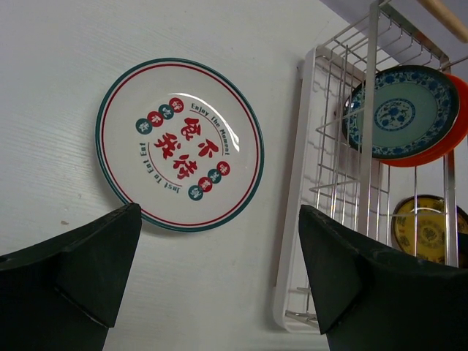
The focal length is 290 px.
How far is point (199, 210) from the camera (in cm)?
32.8
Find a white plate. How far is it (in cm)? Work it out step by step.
Position in the image: (179, 142)
Endpoints: (111, 87), (249, 201)
Apparent size = sqrt((249 - 111)**2 + (201 - 87)**2) = 179 px
True size ~ 19.9 cm
Depth = focal length * true size / apparent size = 290 * 19.9 / 179 = 32.2 cm
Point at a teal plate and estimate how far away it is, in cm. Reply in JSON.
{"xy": [417, 104], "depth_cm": 40.9}
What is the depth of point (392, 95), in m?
0.435
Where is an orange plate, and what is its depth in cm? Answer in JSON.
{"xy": [458, 131], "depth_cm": 36.7}
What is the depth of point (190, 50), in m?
0.381
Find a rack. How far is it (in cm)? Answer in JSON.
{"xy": [346, 193], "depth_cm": 47.1}
